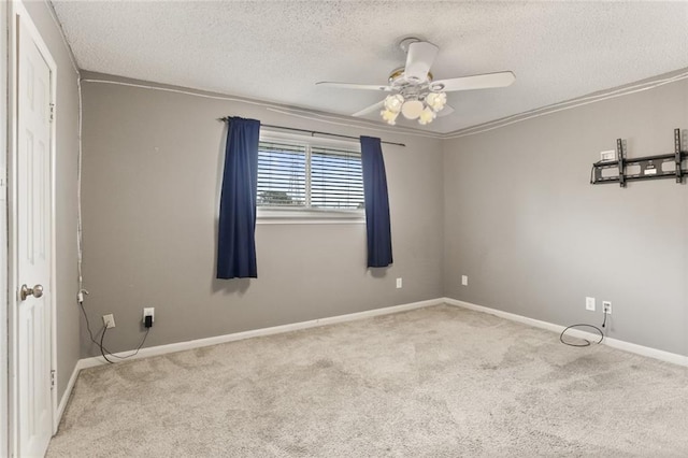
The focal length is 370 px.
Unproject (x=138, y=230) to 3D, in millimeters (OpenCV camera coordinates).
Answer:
(-1723, 13, 3080)

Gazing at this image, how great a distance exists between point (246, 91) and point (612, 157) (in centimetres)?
339

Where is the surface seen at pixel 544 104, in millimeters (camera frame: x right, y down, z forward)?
(2050, -1270, 3764)

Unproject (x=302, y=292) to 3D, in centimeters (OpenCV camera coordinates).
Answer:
(-44, 68, 390)

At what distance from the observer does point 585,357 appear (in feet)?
10.0

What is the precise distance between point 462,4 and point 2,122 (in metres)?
2.19

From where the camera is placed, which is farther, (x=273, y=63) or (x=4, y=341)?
(x=273, y=63)

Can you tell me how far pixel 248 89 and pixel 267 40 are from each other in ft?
3.17

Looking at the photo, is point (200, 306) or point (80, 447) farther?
point (200, 306)

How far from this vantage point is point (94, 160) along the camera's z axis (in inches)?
114

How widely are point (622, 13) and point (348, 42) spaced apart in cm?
161

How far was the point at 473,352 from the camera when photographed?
10.5 ft

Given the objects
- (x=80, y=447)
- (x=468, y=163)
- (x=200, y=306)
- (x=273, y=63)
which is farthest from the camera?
(x=468, y=163)

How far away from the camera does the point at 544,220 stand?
3896mm

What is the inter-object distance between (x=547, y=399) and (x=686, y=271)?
5.60 feet

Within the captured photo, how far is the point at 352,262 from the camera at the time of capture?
423cm

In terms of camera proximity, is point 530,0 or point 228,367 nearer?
point 530,0

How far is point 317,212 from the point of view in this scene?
13.3 ft

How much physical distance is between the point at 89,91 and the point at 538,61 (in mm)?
3466

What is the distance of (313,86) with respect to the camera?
329cm

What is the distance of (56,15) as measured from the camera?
2125 mm

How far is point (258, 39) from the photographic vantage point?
2428 mm

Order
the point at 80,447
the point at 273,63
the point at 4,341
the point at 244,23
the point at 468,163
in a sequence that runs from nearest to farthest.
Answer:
the point at 4,341, the point at 80,447, the point at 244,23, the point at 273,63, the point at 468,163
